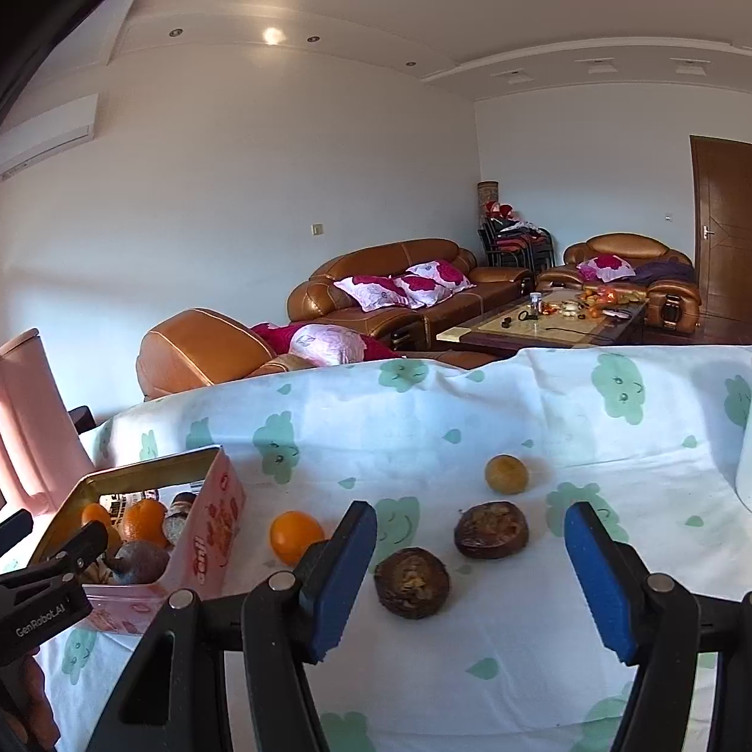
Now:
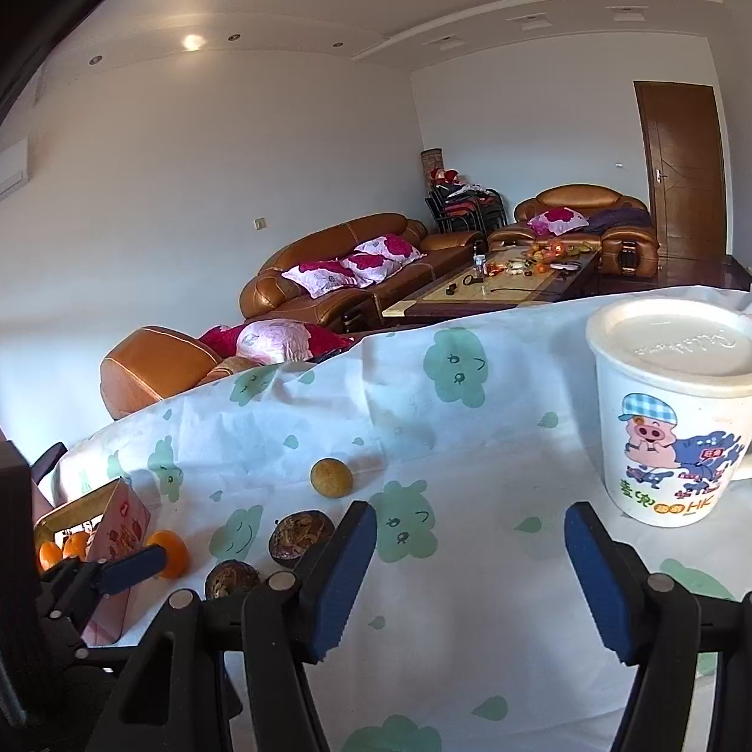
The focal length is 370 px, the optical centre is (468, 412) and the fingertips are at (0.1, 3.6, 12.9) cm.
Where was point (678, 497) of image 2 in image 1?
out of view
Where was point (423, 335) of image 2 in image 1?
[588, 355]
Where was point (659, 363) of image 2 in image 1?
out of view
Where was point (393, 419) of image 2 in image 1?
[564, 426]
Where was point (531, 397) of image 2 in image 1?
[677, 422]
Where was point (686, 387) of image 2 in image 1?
out of view
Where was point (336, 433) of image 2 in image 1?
[506, 433]
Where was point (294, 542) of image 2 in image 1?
[498, 530]
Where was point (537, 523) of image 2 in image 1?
[700, 520]
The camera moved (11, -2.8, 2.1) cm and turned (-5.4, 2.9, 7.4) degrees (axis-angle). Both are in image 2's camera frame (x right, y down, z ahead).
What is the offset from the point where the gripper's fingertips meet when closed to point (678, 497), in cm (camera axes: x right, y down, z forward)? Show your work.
Same point in image 1: out of view, so can't triangulate
Depth ≈ 15.1 cm
Right of the camera ≈ 9.9 cm
Down from the camera ≈ 4.0 cm
Offset = (right, down, depth) - fingertips = (9.9, 4.0, 15.1) - (0.1, 3.6, 12.9) = (9.8, 0.4, 2.2) cm
Would the fingertips close on that exact spot? no
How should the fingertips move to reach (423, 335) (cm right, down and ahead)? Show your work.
Same point in image 1: (588, 355)
Lens distortion: small
Corrected for the turn = (588, 355) rotated by (5.4, -2.9, -7.4) degrees = (559, 306)
Disparity in x = 559 - 423 = 136 px
Pixels from centre = 559 - 468 = 91 px
Depth = (focal length · move right - pixels from centre · move ahead) / disparity = (370 · 11 - 91 · 2.1) / 136 = (4070 - 191.1) / 136 = 3878.9 / 136 = 28.5 cm
Right of the camera = (x - centre x) · depth / focal length = (423 - 468) · 28.5 / 370 = -3.5 cm
Down from the camera = (y - centre y) · depth / focal length = (335 - 412) · 28.5 / 370 = -5.9 cm
Offset = (right, down, depth) - fingertips = (-3.5, -5.9, 28.5) - (0.1, 3.6, 12.9) = (-3.6, -9.5, 15.6) cm
Would the fingertips close on that exact spot? no
